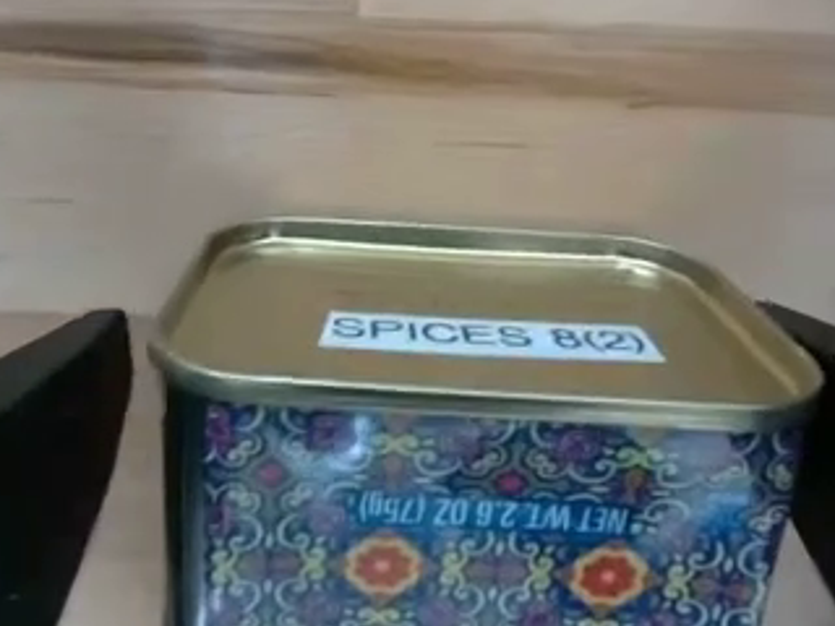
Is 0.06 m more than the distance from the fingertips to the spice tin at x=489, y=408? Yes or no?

yes

